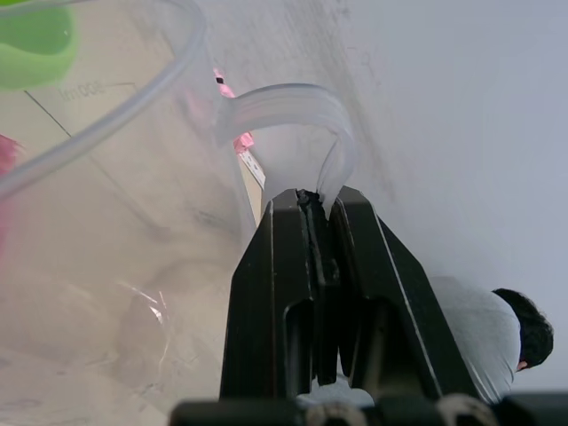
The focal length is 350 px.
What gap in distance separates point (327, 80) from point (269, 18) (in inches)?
6.03

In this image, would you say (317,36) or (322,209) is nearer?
(322,209)

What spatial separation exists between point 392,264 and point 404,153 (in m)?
0.739

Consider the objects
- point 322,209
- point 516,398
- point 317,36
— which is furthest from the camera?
point 317,36

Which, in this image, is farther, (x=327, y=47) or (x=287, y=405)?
(x=327, y=47)

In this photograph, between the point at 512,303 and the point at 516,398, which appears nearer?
the point at 516,398

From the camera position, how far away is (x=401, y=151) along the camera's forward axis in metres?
0.743

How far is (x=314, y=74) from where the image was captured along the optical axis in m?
0.663

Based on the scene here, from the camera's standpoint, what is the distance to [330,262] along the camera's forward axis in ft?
0.210

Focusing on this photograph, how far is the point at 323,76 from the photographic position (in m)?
0.666

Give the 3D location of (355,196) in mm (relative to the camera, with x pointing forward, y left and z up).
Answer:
(76, -16, 3)

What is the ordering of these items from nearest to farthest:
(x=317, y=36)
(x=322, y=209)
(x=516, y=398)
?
(x=516, y=398)
(x=322, y=209)
(x=317, y=36)

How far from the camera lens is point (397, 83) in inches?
25.58

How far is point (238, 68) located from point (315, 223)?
0.642m

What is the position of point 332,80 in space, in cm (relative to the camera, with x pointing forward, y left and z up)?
(67.1, -9.4, 25.1)

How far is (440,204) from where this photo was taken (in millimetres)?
818

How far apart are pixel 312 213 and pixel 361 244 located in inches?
0.55

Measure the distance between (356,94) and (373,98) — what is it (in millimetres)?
34

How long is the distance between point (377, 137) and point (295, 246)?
0.716 metres

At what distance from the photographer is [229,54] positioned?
633mm

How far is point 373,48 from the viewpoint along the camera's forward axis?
613mm

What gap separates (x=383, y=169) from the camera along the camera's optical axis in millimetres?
784

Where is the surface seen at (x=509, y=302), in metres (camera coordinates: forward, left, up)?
(0.782, -0.515, -0.210)
